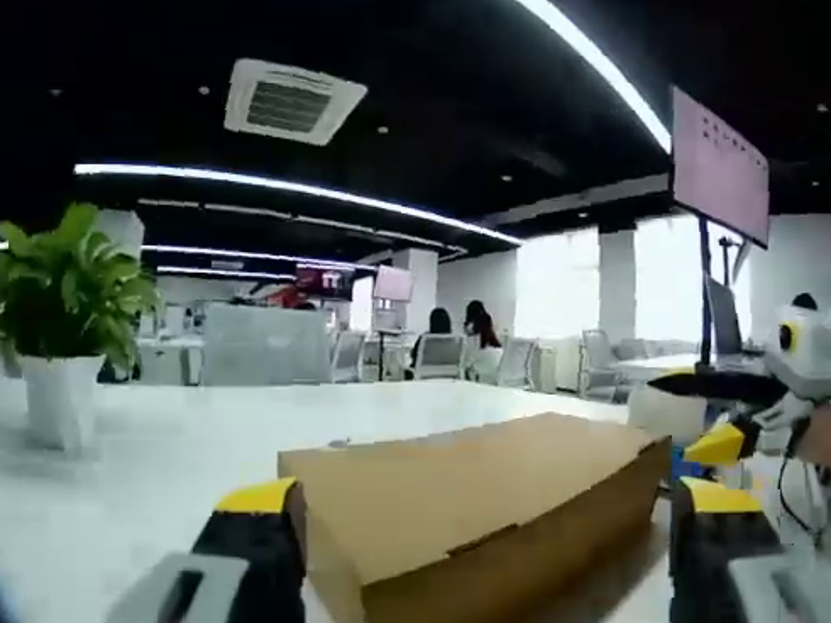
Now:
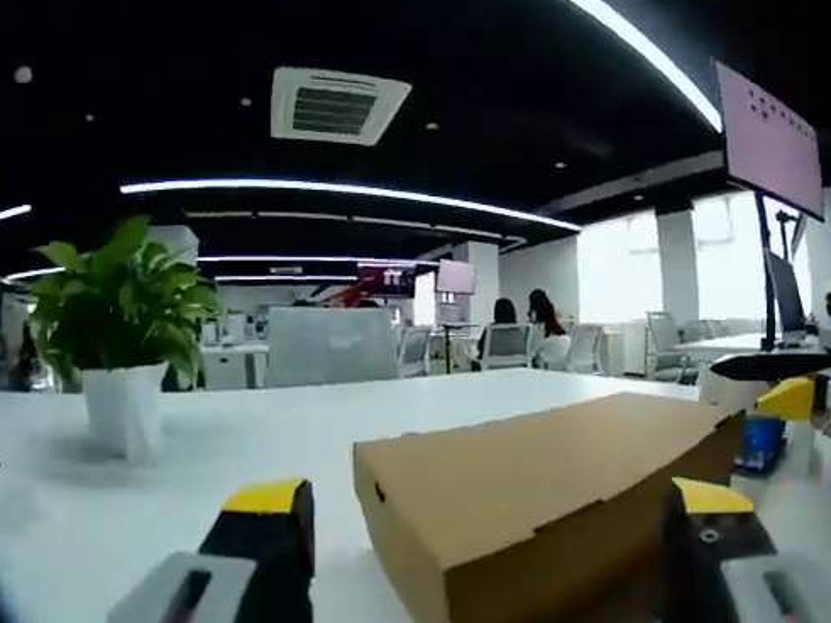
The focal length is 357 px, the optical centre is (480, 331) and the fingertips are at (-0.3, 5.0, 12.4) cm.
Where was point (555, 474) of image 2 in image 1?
[481, 494]
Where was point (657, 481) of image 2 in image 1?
[577, 506]
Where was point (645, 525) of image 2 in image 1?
[564, 549]
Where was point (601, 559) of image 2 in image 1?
[517, 582]
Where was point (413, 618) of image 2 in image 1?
out of view
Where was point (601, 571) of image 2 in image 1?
[517, 593]
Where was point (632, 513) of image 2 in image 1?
[549, 538]
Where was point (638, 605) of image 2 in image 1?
out of view
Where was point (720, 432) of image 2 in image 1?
[643, 458]
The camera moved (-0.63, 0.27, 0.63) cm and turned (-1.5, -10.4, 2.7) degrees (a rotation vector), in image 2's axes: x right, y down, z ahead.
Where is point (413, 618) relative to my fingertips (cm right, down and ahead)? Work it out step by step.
Same point in image 1: out of view, so can't triangulate
Estimated depth ≈ 15.6 cm
Right of the camera ≈ -3.9 cm
Down from the camera ≈ 16.9 cm
Offset = (right, down, depth) - fingertips = (-3.9, 16.9, 15.6) - (-0.3, 5.0, 12.4) = (-3.6, 11.9, 3.2) cm
Between the fingers? no
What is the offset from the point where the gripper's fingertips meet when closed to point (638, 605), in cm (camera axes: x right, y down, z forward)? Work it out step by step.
Same point in image 1: out of view, so can't triangulate
Estimated depth ≈ 15.5 cm
Right of the camera ≈ 9.8 cm
Down from the camera ≈ 16.9 cm
Offset = (right, down, depth) - fingertips = (9.8, 16.9, 15.5) - (-0.3, 5.0, 12.4) = (10.1, 11.9, 3.1) cm
Between the fingers? no
